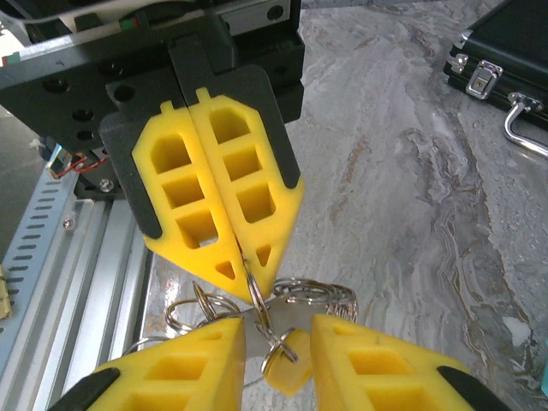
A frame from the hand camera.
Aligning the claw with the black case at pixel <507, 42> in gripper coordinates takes 254 mm right and 79 mm up.
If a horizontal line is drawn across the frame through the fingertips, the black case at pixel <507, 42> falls above it.
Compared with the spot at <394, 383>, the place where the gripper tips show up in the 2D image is higher.
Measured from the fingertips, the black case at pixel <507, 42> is 426 mm away.
